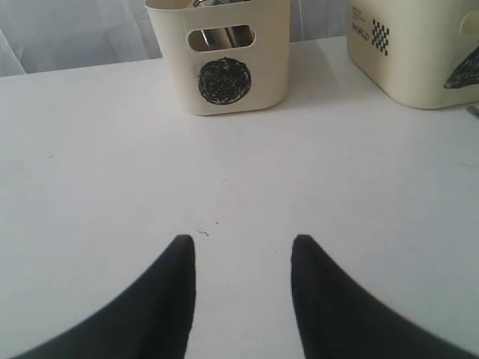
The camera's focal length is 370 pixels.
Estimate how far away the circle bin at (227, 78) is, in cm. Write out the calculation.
Physical size ≈ 15.6 cm
Opposite edges: (163, 57), (288, 57)
Apparent size = 288 - 163 = 125 px
Distance from the camera = focal length · physical size / apparent size = 370 · 15.6 / 125 = 46.2 cm
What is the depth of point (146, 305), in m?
0.077
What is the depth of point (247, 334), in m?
0.253
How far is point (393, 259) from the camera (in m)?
0.289
